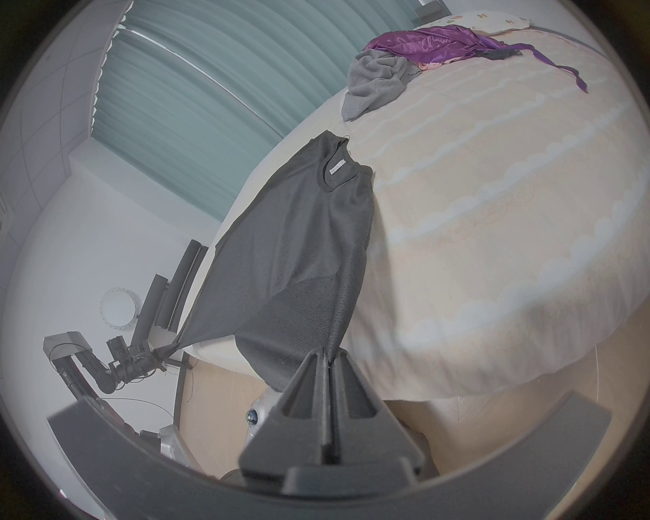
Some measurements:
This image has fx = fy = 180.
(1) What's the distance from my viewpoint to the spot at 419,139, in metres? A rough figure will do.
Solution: About 0.17 m.
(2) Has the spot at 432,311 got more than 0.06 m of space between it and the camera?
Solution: Yes.
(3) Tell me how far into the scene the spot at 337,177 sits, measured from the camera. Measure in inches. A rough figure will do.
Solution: About 9 in.
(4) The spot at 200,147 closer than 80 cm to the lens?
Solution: No.
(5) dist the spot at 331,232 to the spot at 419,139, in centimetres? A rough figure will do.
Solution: About 16 cm.
